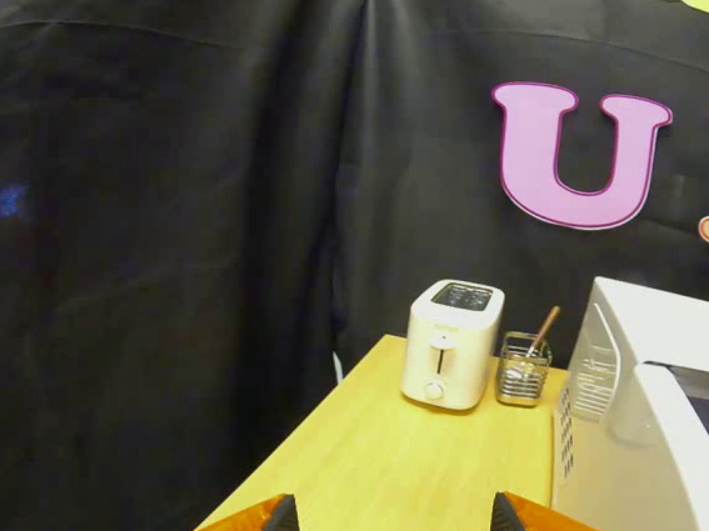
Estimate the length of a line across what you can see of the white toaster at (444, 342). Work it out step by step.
Physical size: about 12.5 cm
Opposite edges: (406, 336), (493, 351)
Size in the image = sqrt((493 - 406)^2 + (351 - 336)^2) = 88 px
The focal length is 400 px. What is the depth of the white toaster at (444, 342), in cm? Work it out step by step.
Depth = focal length * physical size / size in the image = 400 * 12.5 / 88 = 56.8 cm
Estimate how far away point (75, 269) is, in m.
0.320
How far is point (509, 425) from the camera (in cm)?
56.7
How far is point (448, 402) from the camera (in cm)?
57.1
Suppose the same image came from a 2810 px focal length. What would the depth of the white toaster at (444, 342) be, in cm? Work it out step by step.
Depth = focal length * physical size / size in the image = 2810 * 12.5 / 88 = 399.1 cm
